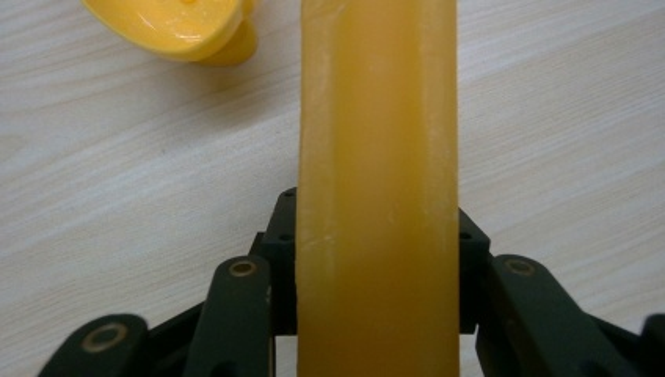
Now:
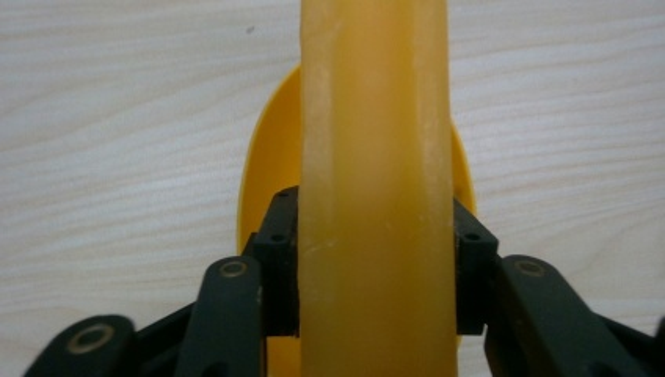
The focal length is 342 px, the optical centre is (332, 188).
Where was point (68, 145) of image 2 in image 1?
out of view
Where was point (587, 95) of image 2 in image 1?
out of view
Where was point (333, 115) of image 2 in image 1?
moved
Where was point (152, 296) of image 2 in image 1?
[36, 81]
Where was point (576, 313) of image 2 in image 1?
on the gripper
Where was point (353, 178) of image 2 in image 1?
moved
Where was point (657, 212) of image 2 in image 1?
out of view
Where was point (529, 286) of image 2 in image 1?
on the gripper
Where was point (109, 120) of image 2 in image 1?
out of view
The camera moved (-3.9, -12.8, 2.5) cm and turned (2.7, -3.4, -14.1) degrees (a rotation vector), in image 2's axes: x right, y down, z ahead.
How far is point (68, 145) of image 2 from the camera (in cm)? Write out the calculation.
Match in image 1: out of view, so can't triangulate
Depth by eye ~ 16.2 cm
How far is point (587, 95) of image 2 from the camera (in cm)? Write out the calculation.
Match in image 1: out of view, so can't triangulate
Depth by eye ~ 17.8 cm
